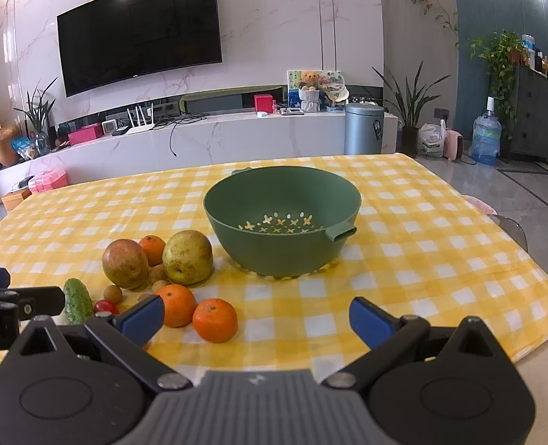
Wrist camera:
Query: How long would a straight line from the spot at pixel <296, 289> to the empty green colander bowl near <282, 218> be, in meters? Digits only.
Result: 0.156
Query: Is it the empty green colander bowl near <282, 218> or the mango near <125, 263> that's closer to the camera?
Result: mango
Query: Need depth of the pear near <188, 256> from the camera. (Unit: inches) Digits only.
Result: 11.9
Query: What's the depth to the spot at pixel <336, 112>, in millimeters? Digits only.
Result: 1811
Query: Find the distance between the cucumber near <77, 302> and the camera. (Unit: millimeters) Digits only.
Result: 254
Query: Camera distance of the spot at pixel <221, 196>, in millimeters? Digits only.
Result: 396
